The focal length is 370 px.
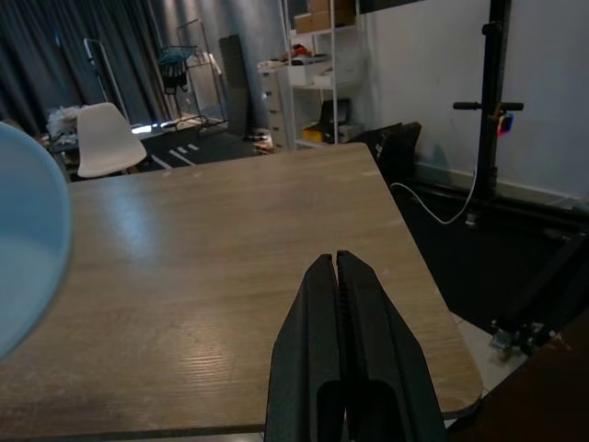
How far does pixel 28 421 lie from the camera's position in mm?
257

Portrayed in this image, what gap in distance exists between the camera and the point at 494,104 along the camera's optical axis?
133.9 cm

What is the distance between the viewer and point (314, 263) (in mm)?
99

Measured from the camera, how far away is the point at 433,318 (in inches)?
11.35

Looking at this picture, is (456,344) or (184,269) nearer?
(456,344)

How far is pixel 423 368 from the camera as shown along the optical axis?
0.07 metres

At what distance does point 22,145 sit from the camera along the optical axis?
0.16 meters

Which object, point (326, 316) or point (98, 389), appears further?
point (98, 389)

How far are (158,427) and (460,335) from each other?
212mm

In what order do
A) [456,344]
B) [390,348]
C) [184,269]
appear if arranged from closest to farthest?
[390,348] → [456,344] → [184,269]

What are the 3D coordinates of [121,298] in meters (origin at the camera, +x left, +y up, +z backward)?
(0.174, -0.083, -0.372)

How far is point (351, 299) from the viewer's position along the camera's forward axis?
0.273 ft

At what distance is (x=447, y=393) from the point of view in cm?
23.0

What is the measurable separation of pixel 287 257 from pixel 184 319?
0.399ft

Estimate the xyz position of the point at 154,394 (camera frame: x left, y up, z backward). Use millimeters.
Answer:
(99, -124, -259)

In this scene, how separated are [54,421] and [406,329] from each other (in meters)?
0.28

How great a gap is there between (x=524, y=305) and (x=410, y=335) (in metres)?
1.07

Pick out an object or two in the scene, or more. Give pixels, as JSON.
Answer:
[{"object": "white chair", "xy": [104, 137]}]
